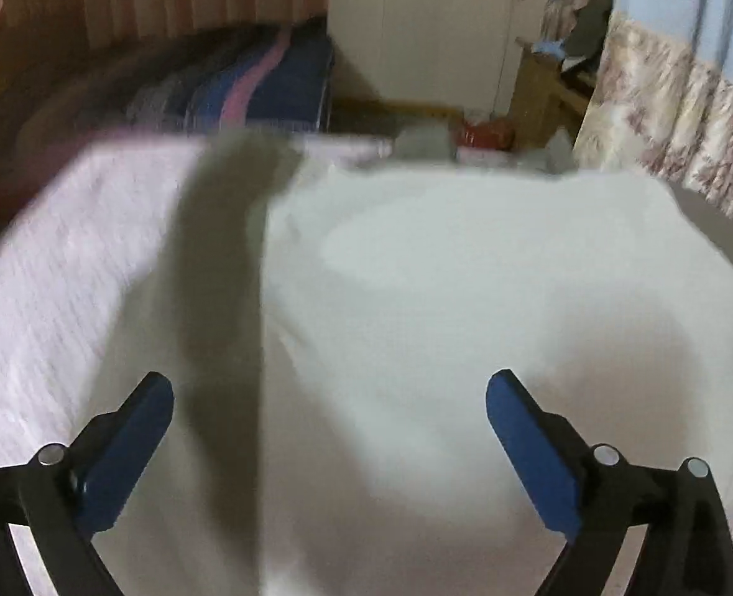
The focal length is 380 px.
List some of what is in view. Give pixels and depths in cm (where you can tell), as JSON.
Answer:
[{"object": "white garment", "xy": [451, 336]}, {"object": "table", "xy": [35, 256], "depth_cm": 25.8}]

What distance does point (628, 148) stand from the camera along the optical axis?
1.540 ft

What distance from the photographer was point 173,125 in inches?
40.85

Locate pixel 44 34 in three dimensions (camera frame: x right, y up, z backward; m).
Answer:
(-2.357, 1.935, -1.560)

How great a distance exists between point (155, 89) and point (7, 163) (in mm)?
770

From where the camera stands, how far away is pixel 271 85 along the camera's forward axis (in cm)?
113.5

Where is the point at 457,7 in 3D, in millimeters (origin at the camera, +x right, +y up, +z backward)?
(632, 1791, -1858)

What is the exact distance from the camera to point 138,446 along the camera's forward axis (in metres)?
0.081

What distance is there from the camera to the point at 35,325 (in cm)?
21.1

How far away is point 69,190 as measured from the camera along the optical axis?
0.333 m

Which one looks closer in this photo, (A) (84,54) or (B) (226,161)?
(B) (226,161)

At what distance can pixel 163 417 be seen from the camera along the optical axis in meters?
0.098

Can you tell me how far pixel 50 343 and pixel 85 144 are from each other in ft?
4.172

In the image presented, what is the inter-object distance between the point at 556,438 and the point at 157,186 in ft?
1.307

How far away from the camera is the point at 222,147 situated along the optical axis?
224 mm

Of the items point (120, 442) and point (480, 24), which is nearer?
point (120, 442)

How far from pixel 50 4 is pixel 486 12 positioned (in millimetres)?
3253

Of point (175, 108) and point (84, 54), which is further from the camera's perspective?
point (84, 54)
